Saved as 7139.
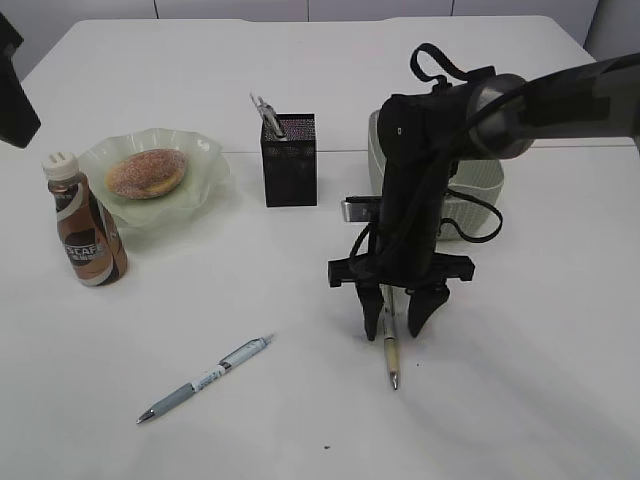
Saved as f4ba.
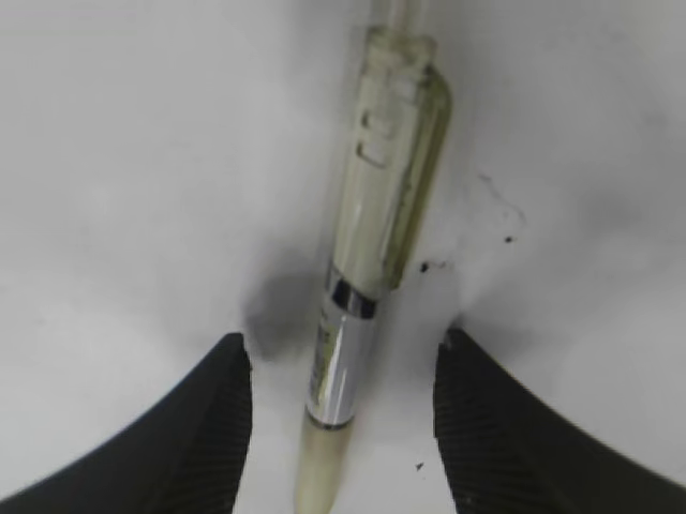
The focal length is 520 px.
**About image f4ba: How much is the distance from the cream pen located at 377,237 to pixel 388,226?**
roughly 0.1 in

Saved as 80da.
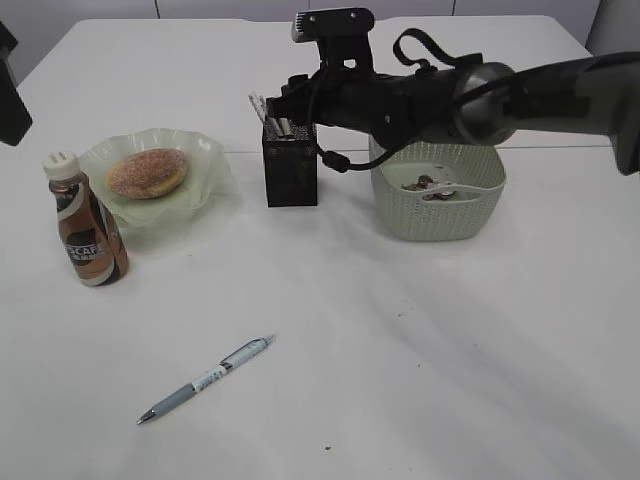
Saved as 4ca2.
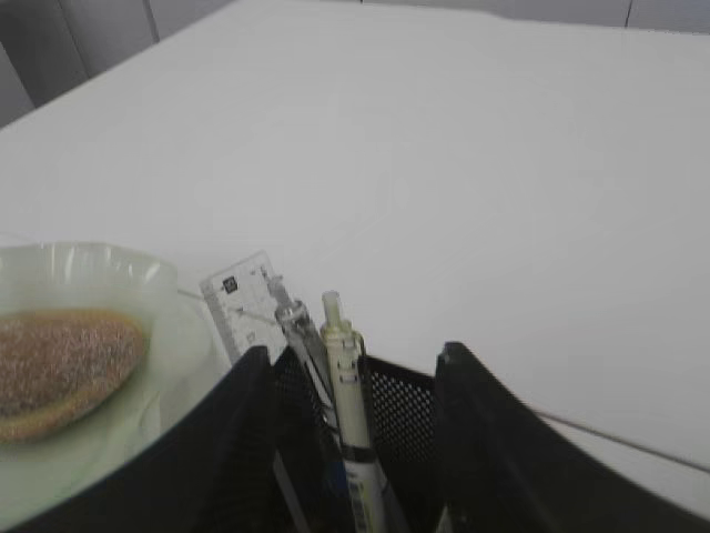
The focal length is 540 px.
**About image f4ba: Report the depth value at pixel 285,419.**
5.3 in, roughly.

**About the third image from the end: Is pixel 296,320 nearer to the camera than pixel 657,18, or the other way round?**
The nearer one is pixel 657,18.

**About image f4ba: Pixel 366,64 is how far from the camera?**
The camera is 3.4 in from pixel 366,64.

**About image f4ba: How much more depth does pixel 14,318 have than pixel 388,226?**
Estimated 1.1 in.

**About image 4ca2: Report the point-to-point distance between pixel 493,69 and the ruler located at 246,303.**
I get 20.7 in.

